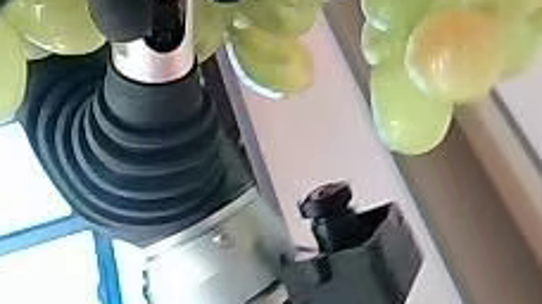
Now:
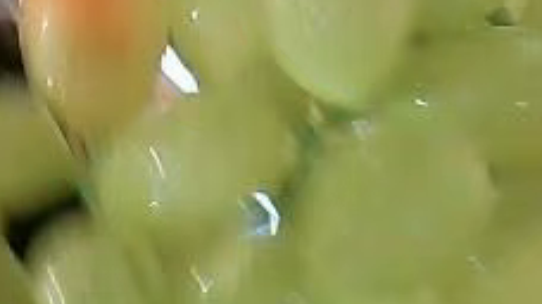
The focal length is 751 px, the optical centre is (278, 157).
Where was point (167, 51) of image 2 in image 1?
out of view
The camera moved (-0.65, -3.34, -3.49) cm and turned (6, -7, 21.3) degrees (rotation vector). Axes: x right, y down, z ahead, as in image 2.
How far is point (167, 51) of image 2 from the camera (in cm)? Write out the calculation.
Match in image 1: out of view, so can't triangulate
Depth by eye ≈ 11.0 cm
